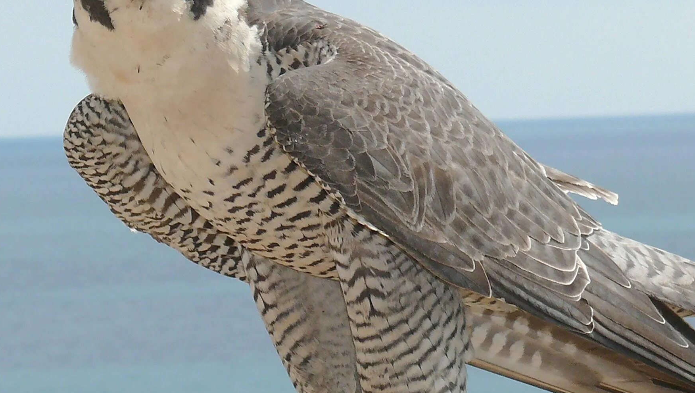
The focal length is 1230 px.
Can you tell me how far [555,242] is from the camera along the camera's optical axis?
11.6ft

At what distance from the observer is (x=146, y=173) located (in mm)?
3868

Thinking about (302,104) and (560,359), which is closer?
(302,104)

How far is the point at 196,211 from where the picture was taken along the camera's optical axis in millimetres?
3756

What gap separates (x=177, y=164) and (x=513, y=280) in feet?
3.19

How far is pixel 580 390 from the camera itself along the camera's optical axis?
151 inches

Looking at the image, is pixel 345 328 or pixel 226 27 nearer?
pixel 226 27

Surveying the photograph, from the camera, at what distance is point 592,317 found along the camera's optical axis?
3.41 meters

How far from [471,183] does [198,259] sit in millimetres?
1137

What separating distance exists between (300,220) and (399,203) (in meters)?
0.32

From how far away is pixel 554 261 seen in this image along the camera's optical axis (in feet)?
11.4

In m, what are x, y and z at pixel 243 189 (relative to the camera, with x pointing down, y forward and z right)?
(-0.02, 3.33, -0.28)

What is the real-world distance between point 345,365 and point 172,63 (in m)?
1.15

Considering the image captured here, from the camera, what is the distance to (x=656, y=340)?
347 centimetres

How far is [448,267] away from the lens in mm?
3276

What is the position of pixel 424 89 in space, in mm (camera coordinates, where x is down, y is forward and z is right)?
(-301, 3466, 218)

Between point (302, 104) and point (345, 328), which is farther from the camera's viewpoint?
point (345, 328)

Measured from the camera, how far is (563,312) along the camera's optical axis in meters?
3.37

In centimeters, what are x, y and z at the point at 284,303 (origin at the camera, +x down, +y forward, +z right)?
(33, 378, -19)

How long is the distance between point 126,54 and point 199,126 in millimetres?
264

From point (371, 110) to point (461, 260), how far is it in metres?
0.47
